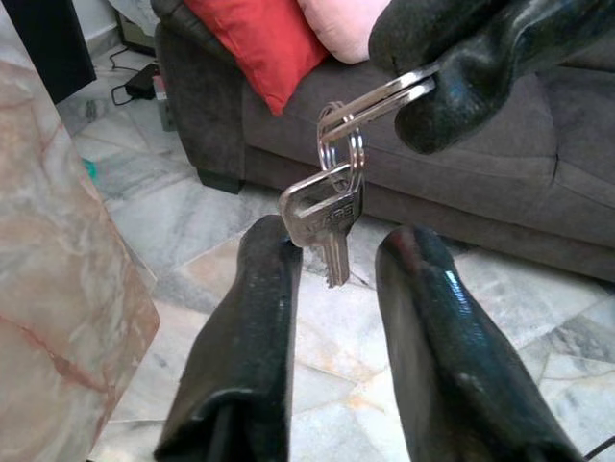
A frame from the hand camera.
The estimated depth of pixel column 564, row 395 from the camera is 81.5 cm.
Between pixel column 176, row 107 and pixel column 467, row 104, the one that comes first in depth is pixel column 467, row 104.
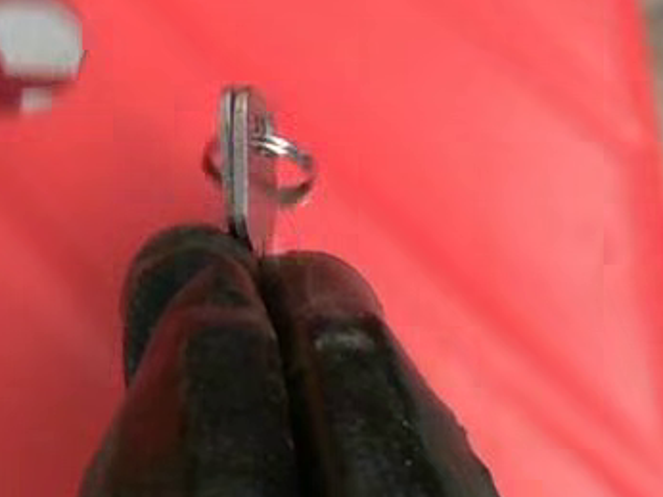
The estimated depth of pixel column 89, row 70 from the camera is 13.3 cm.
